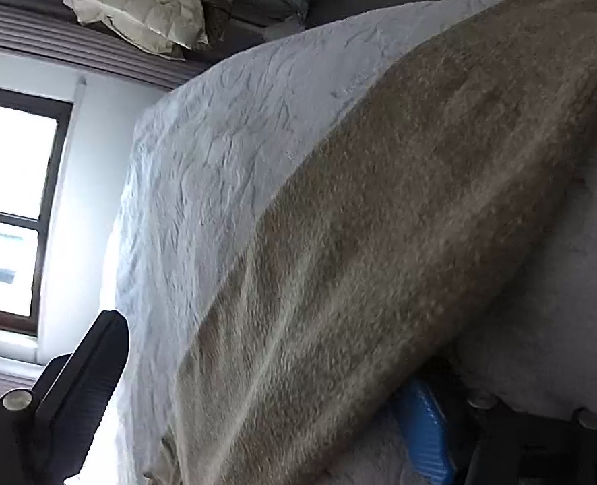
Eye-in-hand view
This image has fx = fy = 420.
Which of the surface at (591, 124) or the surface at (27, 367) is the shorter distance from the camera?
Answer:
surface at (591, 124)
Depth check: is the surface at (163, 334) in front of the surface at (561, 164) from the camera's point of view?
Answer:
No
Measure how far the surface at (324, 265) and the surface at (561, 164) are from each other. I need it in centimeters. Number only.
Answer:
8.9
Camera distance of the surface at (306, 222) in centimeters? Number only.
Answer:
16.7
